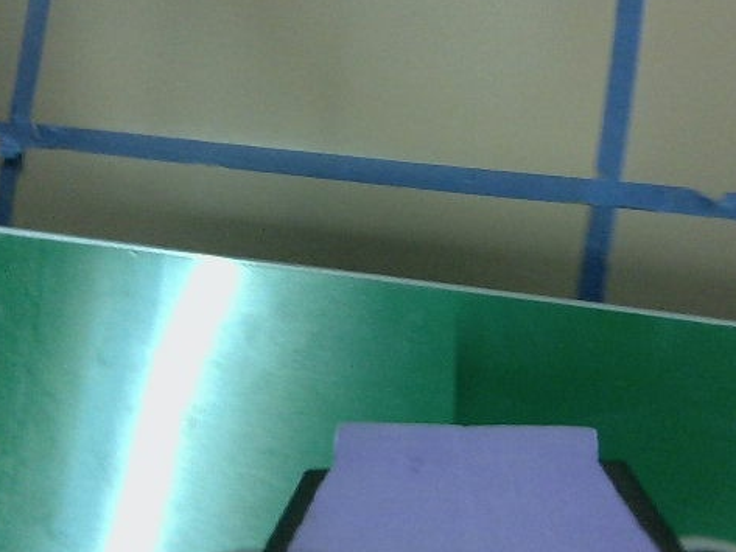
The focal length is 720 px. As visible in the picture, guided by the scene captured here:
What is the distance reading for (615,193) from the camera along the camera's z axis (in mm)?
258

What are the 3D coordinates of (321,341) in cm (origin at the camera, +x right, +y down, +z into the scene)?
(-1.3, 1.9, 20.7)

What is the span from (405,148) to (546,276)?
0.235 ft

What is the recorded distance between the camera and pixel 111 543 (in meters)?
0.220

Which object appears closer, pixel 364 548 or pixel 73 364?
pixel 364 548

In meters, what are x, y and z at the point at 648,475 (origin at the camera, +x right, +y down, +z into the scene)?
(0.076, 0.054, 0.193)

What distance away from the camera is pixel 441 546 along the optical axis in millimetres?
124

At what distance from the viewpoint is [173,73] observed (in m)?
0.289

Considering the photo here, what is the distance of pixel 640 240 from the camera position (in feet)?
0.843

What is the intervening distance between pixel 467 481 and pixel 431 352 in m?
0.064

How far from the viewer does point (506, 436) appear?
156 millimetres

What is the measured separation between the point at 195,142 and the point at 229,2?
0.057m

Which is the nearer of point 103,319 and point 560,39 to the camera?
point 103,319

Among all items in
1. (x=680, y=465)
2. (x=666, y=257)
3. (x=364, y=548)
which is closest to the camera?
(x=364, y=548)

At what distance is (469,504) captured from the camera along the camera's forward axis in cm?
13.4

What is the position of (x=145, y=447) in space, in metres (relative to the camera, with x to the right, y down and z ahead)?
(-0.065, 0.050, 0.218)

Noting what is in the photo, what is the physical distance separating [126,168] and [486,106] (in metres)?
0.146

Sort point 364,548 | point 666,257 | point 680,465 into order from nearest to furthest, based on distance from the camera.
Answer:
1. point 364,548
2. point 680,465
3. point 666,257

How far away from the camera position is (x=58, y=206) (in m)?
0.300

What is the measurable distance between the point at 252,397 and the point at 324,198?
95 mm

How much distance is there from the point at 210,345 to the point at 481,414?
80 millimetres

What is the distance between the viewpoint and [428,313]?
0.663ft

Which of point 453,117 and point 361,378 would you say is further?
point 453,117
